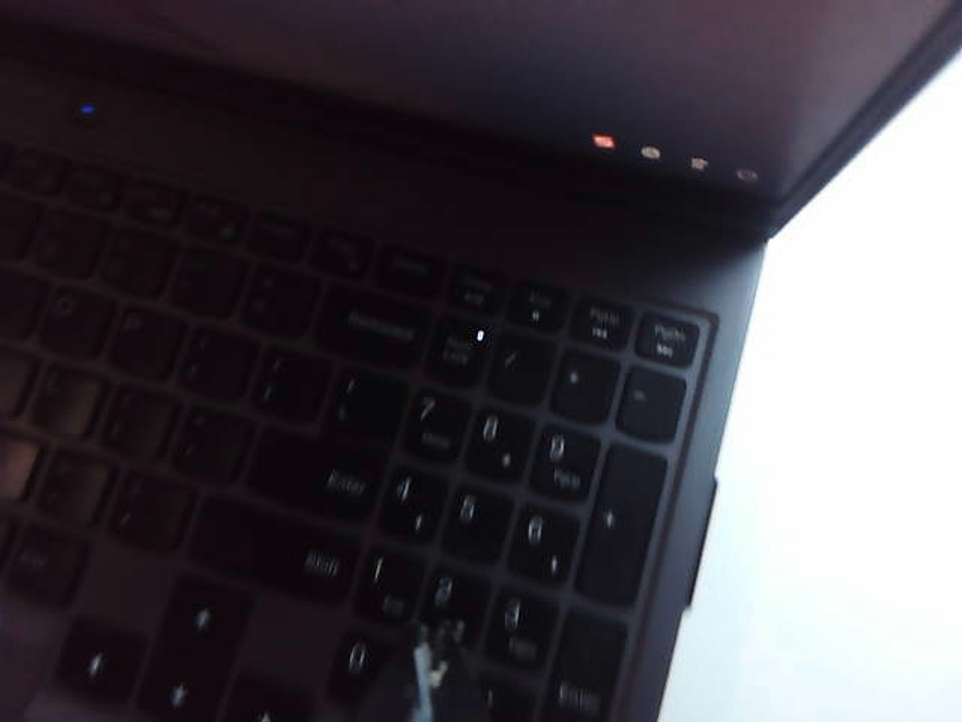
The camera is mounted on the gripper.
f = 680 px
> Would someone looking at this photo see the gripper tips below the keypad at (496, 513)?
Yes
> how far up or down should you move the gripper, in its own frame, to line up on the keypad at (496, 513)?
3.0 cm down
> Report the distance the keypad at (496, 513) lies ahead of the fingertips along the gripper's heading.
5.2 cm
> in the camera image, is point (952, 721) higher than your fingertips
No
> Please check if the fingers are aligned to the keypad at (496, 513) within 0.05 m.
Yes
